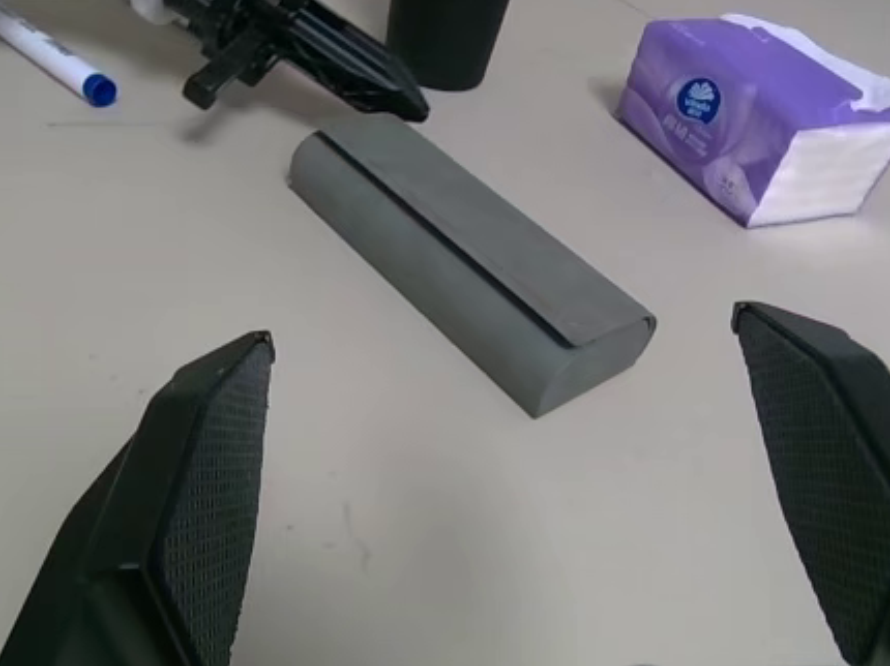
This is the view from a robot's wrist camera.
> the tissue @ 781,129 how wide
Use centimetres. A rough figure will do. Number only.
15
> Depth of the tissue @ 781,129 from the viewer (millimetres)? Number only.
390
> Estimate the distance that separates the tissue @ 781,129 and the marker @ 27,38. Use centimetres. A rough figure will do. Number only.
36
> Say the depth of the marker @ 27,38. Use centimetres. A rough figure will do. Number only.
39
